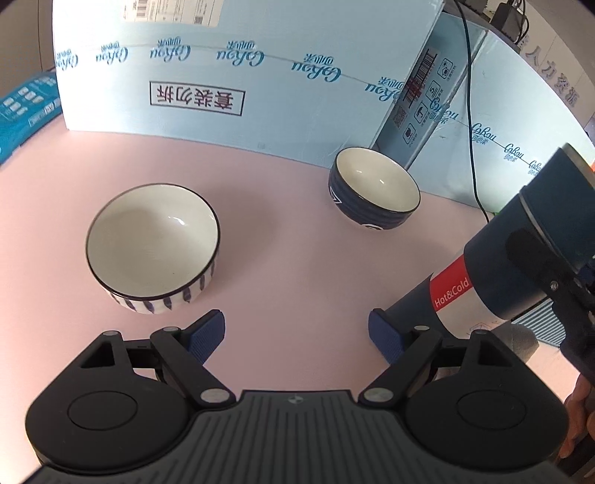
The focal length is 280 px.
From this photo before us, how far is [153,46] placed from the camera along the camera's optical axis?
0.725ft

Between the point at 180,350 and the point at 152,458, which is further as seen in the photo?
the point at 180,350

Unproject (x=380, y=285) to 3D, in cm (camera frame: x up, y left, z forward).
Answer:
(-3.7, -8.8, 28.2)

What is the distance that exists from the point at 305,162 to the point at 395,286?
20.3 cm

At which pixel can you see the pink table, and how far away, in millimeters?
(297, 231), 295 millimeters

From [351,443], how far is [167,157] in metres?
0.35

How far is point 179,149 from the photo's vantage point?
1.064ft

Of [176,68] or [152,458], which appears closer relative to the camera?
[152,458]

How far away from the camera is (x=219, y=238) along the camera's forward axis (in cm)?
20.7

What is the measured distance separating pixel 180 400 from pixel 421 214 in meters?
0.39

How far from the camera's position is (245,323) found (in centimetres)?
22.6

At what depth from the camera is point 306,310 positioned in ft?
0.81

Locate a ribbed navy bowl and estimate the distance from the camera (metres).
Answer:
(376, 190), 0.347 metres

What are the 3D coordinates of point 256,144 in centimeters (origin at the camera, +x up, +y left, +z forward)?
(14.0, 5.4, 34.8)

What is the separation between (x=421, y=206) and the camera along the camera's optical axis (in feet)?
1.25

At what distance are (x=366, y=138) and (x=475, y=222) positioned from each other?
25.3cm

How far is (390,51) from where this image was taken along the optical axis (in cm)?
22.9

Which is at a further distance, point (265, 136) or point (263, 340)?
point (265, 136)

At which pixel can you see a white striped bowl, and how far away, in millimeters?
(152, 242), 229 millimeters

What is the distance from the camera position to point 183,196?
22.9 centimetres
